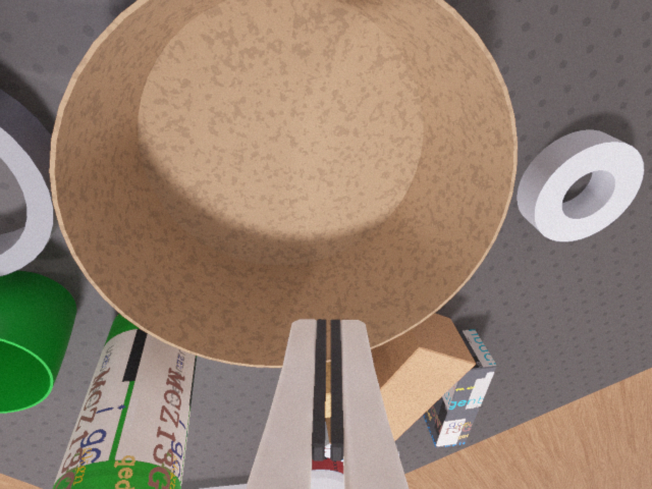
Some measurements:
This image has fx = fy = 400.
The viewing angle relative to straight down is 36°.
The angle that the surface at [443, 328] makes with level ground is 90°.
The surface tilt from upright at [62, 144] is 2°.
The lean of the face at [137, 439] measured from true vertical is 0°.
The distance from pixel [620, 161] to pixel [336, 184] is 6 in.
